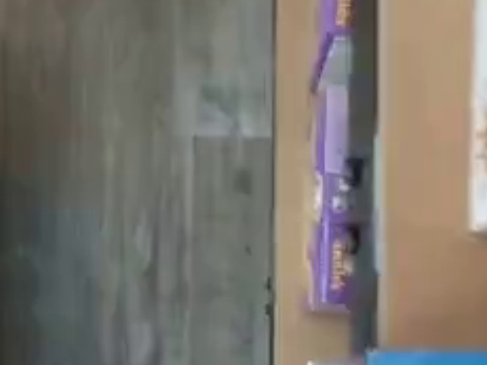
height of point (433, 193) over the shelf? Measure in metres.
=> 0.000
